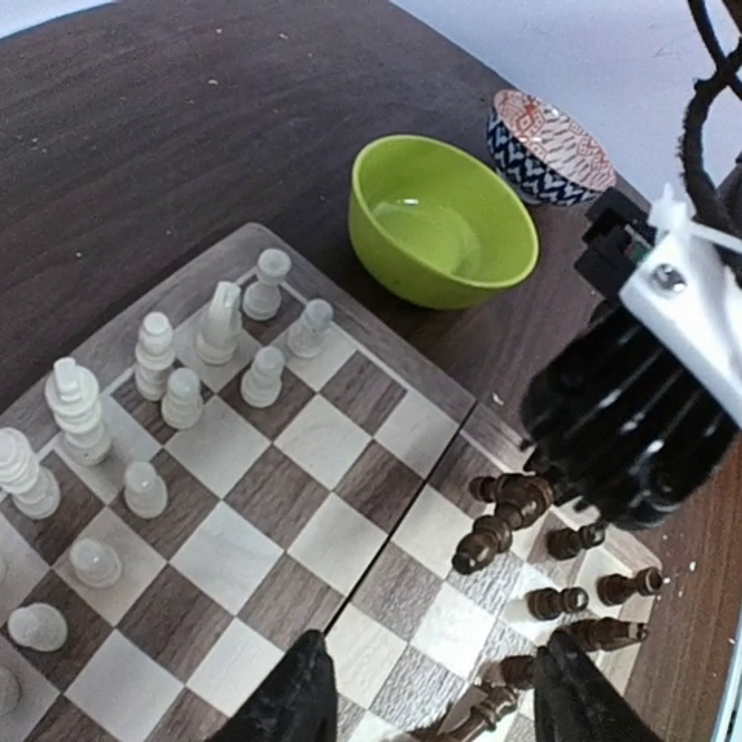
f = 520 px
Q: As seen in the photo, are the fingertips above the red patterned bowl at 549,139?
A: No
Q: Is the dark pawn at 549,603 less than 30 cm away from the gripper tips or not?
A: Yes
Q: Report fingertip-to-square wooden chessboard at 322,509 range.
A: About 10.8 cm
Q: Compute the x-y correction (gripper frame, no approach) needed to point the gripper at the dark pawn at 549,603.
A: 4.8 cm to the right and 8.2 cm down
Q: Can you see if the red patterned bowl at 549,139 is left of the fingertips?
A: No
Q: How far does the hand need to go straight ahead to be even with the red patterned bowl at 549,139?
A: About 41.0 cm
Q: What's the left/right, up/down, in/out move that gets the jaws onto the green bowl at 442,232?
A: 0.3 cm to the right, 4.3 cm up and 26.4 cm forward
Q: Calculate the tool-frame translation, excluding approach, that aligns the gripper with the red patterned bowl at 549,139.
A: 9.9 cm to the right and 11.2 cm up
